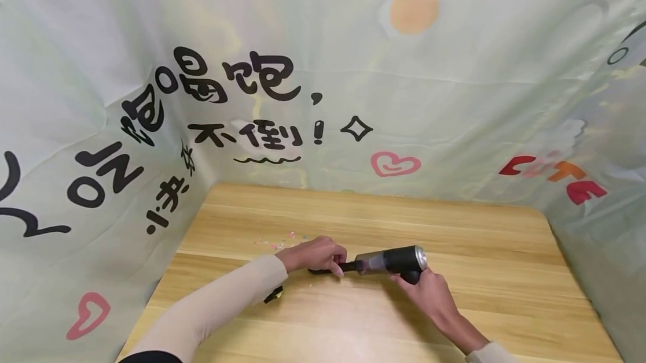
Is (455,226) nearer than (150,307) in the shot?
No

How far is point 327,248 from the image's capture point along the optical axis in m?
0.596

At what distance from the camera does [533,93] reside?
0.479 m

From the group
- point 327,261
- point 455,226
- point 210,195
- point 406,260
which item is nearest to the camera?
point 406,260

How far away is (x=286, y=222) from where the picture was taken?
0.786m

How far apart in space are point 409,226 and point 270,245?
39.3 centimetres

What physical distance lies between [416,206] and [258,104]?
1.806 feet

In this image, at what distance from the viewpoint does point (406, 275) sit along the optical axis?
22.26 inches

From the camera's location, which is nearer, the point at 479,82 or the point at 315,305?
the point at 479,82

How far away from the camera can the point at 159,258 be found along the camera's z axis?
2.149 ft

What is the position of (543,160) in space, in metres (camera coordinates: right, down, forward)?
(0.521, -0.057, 0.642)

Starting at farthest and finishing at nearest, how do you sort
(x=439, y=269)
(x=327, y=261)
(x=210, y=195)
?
1. (x=210, y=195)
2. (x=439, y=269)
3. (x=327, y=261)

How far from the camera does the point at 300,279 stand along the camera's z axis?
67.1 centimetres

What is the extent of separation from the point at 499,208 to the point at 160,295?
3.086ft

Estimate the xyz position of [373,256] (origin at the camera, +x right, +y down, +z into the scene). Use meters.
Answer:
(0.112, 0.184, 0.608)

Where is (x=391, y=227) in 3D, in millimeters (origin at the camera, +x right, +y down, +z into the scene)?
(194, 145, 773)

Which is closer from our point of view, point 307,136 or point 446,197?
point 307,136

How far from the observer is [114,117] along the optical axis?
1.416 feet

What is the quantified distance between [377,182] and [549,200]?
46.4 centimetres

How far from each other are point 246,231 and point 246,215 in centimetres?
5.7

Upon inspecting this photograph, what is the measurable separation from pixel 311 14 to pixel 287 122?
24.9cm

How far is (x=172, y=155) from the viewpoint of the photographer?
1.914ft

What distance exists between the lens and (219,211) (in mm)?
819
